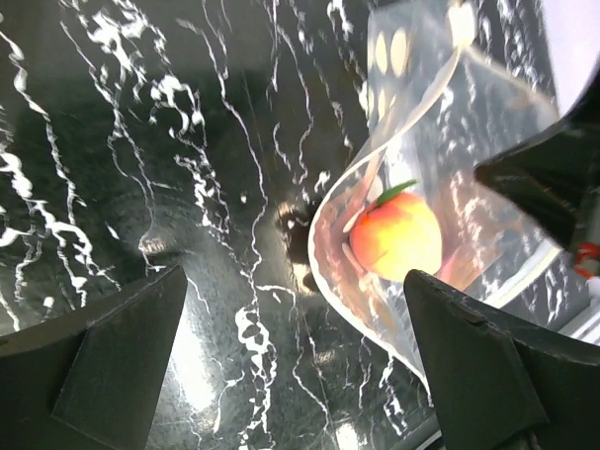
closest between pixel x=431, y=284 and pixel x=247, y=150 - Pixel x=431, y=284
excess range of pixel x=21, y=254 relative to pixel x=528, y=380 - 18 cm
pixel x=247, y=116 camera distance - 32 cm
depth to pixel x=586, y=235 - 17 cm
pixel x=586, y=235–pixel x=528, y=380 distance - 13 cm
distance between pixel x=247, y=150 and pixel x=431, y=284 - 23 cm
range to pixel x=221, y=284 - 31 cm
